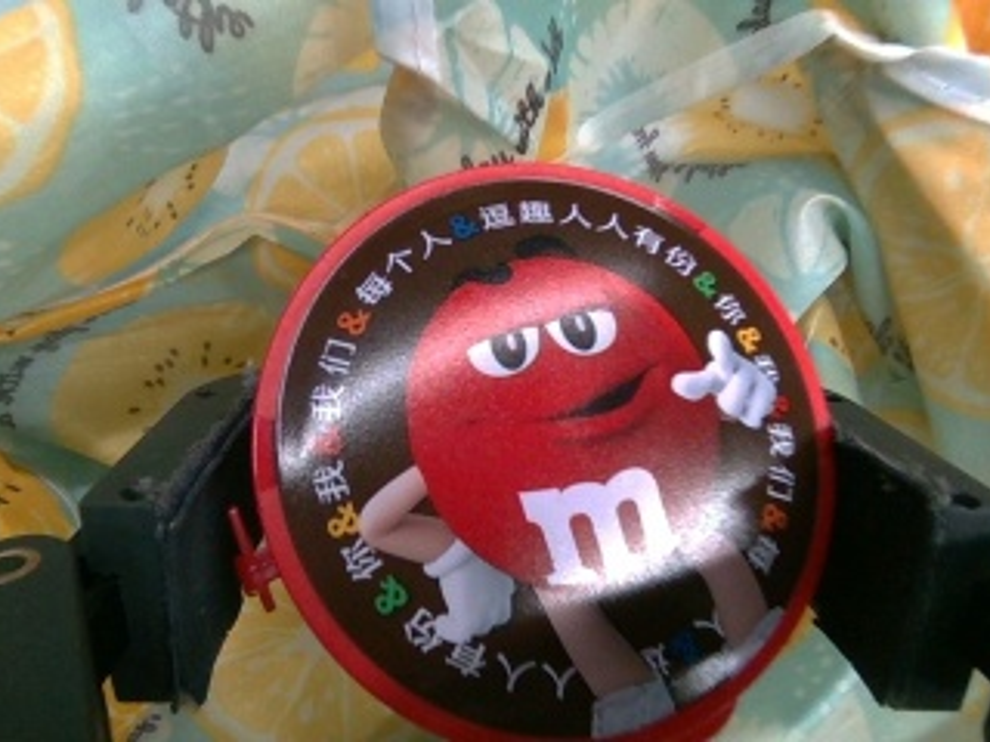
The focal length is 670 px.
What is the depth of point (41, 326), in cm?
10.4
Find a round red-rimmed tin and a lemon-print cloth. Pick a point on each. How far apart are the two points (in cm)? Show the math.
Round red-rimmed tin: at (527, 323), depth ~ 6.4 cm
Lemon-print cloth: at (85, 165), depth ~ 8.0 cm
Offset across the image ~ 5.5 cm
Depth offset = 8.0 - 6.4 = 1.6 cm
Straight-line distance = sqrt(offset across the image**2 + depth offset**2) = sqrt(5.5**2 + 1.6**2) = 5.7 cm
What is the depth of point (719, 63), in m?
0.12
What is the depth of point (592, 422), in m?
0.06
